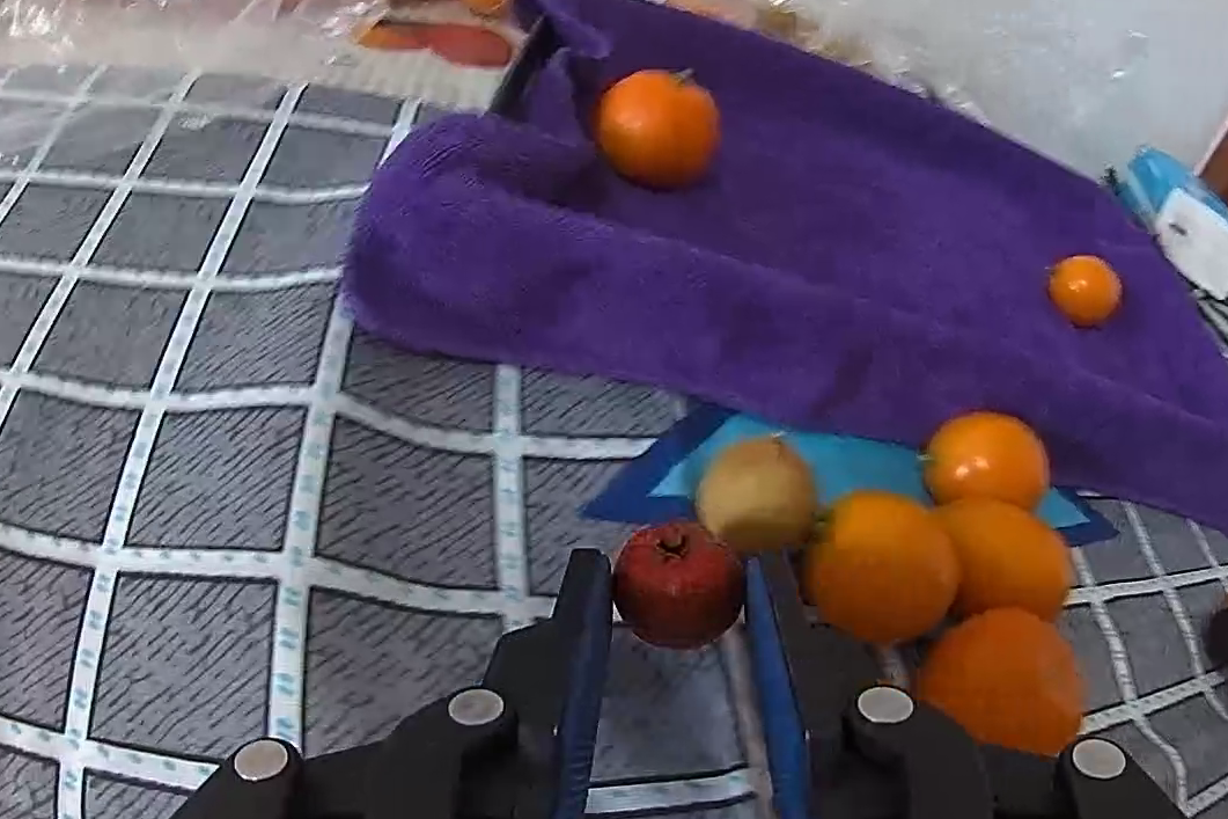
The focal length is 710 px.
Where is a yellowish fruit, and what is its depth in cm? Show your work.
Location: (755, 497)
Opposite edges: (696, 503), (816, 487)
Size in pixels = sqrt((816 - 696)**2 + (503 - 487)**2) = 121 px
Actual size ~ 2.5 cm
Depth = focal length * actual size / size in pixels = 710 * 2.5 / 121 = 14.7 cm
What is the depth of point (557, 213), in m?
0.15
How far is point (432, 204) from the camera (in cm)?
14.7
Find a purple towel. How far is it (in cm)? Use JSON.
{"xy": [858, 262], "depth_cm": 25.0}
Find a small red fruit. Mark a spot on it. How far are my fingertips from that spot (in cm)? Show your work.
Where the fingertips would meet: pixel (675, 574), depth ~ 13.1 cm
Small red fruit: pixel (677, 586), depth ~ 11.0 cm
Ahead = object depth - fingertip depth = 11.0 - 13.1 = -2.1 cm
Right of the fingertips ~ 0.0 cm
Down from the fingertips ~ -0.3 cm
Distance = sqrt(ahead**2 + right**2 + down**2) = sqrt((-2.1)**2 + 0.0**2 + (-0.3)**2) = 2.1 cm
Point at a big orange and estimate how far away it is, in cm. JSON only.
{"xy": [876, 565], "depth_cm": 13.5}
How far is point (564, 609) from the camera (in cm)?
9.8
